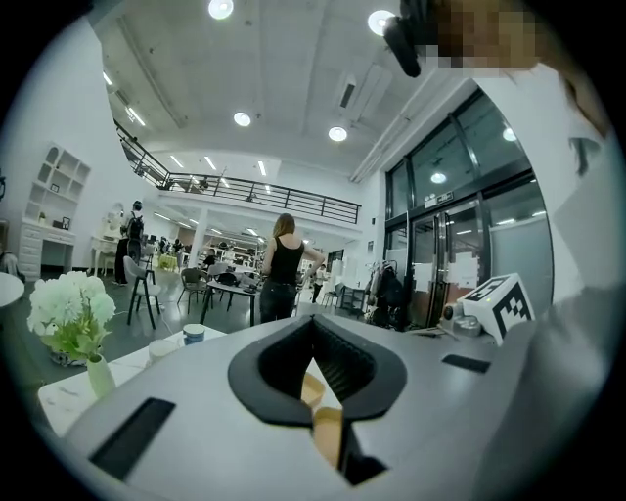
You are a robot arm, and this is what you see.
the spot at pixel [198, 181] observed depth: 13.8 feet
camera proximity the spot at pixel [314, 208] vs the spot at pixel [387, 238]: the spot at pixel [387, 238]
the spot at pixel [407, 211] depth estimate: 9.9 feet
